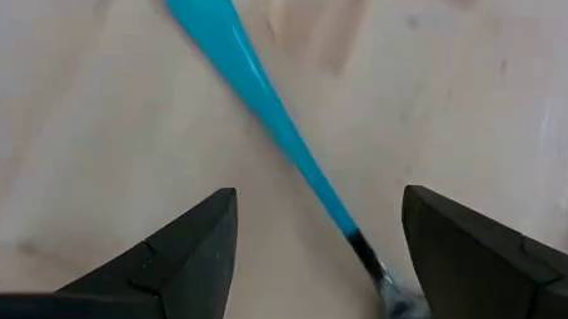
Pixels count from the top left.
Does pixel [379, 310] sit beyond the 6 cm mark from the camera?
Yes

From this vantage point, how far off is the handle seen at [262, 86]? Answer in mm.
In camera coordinates, the handle seen at [262, 86] has a depth of 144 mm.

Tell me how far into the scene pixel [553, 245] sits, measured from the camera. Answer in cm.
Pixel [553, 245] sits 15.0 cm from the camera.

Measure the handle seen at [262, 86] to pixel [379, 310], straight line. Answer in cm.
A straight line from the handle seen at [262, 86] to pixel [379, 310] would be 8.7 cm long.

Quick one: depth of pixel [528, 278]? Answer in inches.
In camera coordinates, pixel [528, 278] has a depth of 2.5 in.

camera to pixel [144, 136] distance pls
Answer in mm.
Measured from the camera, pixel [144, 136] is 140 mm away.

